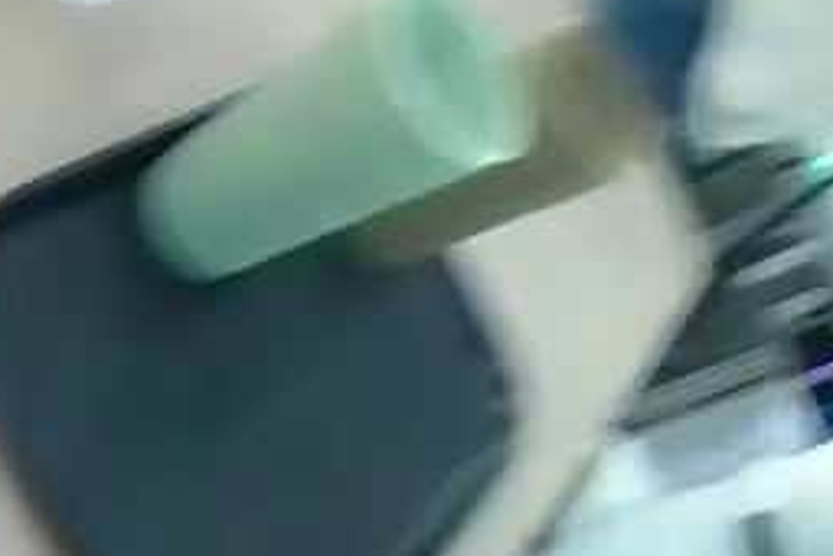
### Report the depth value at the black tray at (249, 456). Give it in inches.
~21.4 in

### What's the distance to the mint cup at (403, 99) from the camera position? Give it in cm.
~44.5 cm

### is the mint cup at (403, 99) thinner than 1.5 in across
no

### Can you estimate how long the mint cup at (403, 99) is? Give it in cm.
~17.6 cm

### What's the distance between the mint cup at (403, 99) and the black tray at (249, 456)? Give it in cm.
~19.1 cm

